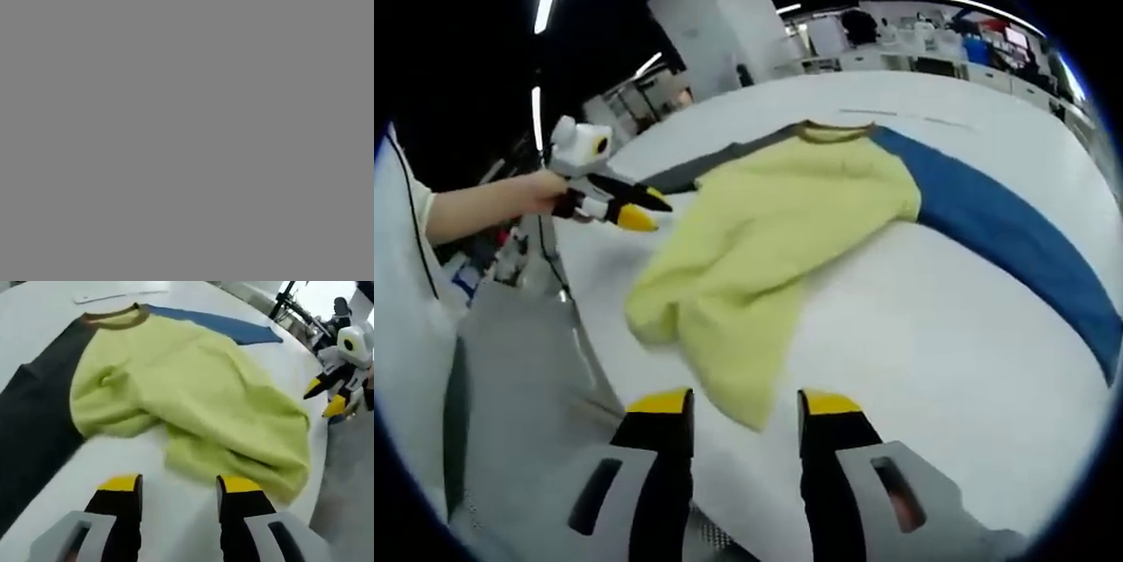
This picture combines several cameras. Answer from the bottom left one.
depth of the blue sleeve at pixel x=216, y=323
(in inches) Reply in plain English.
In camera coordinates, the blue sleeve at pixel x=216, y=323 has a depth of 13.5 in.
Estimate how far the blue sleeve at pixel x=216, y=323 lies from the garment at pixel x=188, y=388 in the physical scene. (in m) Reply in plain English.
As the crow flies, the garment at pixel x=188, y=388 to the blue sleeve at pixel x=216, y=323 is 0.257 m.
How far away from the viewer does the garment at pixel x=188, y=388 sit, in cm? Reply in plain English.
Measured from the camera, the garment at pixel x=188, y=388 is 18.0 cm away.
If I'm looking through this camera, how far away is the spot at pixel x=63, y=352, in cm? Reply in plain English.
The camera sees the spot at pixel x=63, y=352 at a depth of 16.8 cm.
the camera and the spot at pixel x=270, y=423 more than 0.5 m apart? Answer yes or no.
No.
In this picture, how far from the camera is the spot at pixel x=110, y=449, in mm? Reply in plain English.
The depth of the spot at pixel x=110, y=449 is 138 mm.
